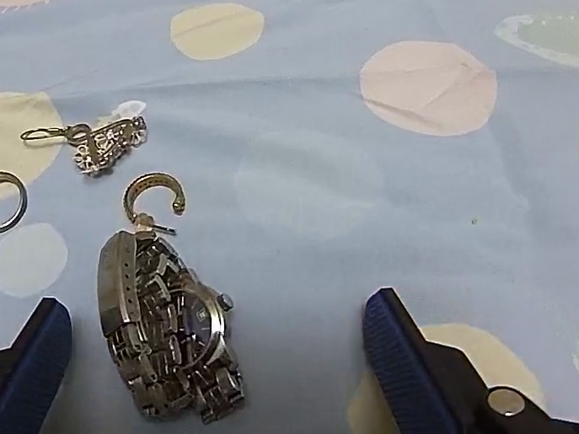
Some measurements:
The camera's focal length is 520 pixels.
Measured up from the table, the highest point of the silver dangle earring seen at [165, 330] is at 0.6 inches.
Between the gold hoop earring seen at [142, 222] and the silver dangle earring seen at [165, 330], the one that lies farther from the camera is the gold hoop earring.
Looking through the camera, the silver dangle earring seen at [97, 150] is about 6.2 inches away.
